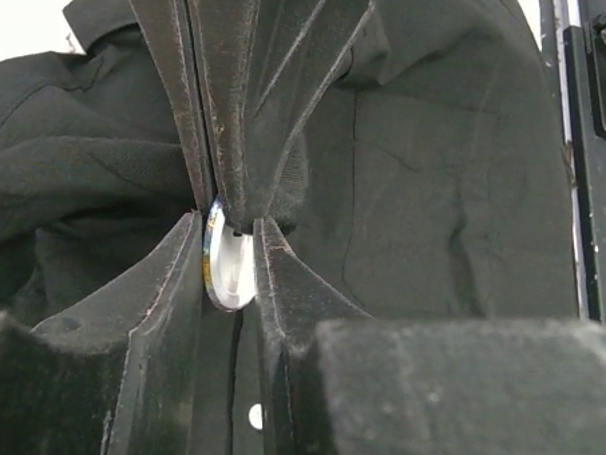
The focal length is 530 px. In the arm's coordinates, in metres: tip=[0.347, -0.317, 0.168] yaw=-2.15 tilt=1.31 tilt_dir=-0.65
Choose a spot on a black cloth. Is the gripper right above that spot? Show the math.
Black cloth: pixel (14, 188)
Where the gripper would land: (228, 227)
Offset right in the image ~ -0.066 m
Offset up in the image ~ 0.019 m
Image right, in the arm's axes = (cos(yaw), sin(yaw)) = (cos(-2.15), sin(-2.15)) = (-0.547, -0.837)
Image up, in the arm's axes = (-sin(yaw), cos(yaw)) = (0.837, -0.547)
Move = offset right * image right + offset up * image up = -0.066 * (-0.547, -0.837) + 0.019 * (0.837, -0.547) = (0.052, 0.045) m
New position = tip + move = (0.347, -0.317) + (0.052, 0.045) = (0.399, -0.272) m
Distance to move = sqrt(0.052**2 + 0.045**2) = 0.069 m
Lined up (within 0.02 m)? 0.069 >= 0.02, so no
